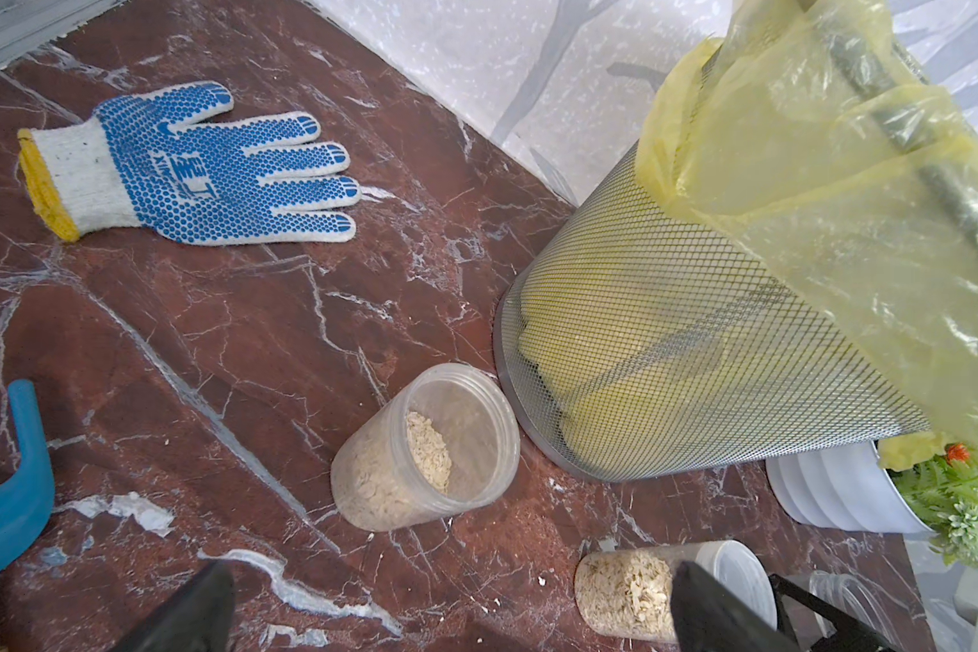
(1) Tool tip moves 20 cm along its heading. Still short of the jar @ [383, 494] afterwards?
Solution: No.
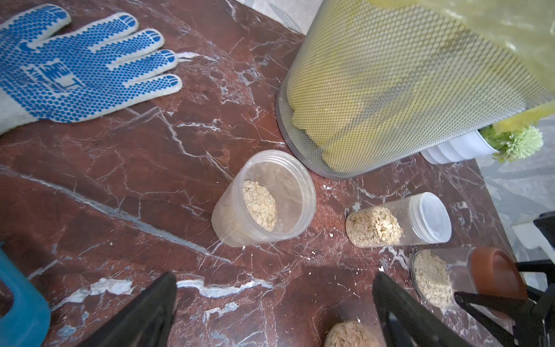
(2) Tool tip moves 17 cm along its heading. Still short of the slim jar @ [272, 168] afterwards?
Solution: No.
